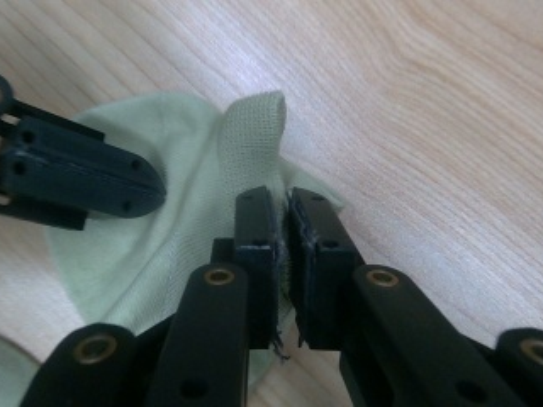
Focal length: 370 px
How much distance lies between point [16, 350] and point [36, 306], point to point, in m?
0.014 metres.
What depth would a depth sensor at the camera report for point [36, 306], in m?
0.110 metres.
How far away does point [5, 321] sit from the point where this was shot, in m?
0.108 metres.
